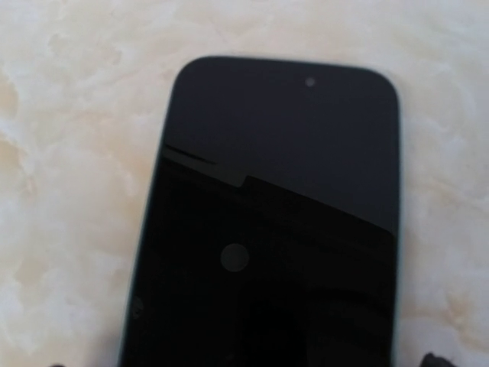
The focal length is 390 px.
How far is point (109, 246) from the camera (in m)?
0.113
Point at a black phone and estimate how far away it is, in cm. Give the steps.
Position in the image: (267, 264)
Opposite edges: (147, 210), (398, 224)
Apparent size = √((398 - 147)² + (224 - 210)²) = 251 px
Physical size ≈ 6.9 cm
Depth = focal length × physical size / apparent size = 390 × 6.9 / 251 = 10.7 cm
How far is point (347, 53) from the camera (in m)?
0.132
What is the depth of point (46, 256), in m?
0.113
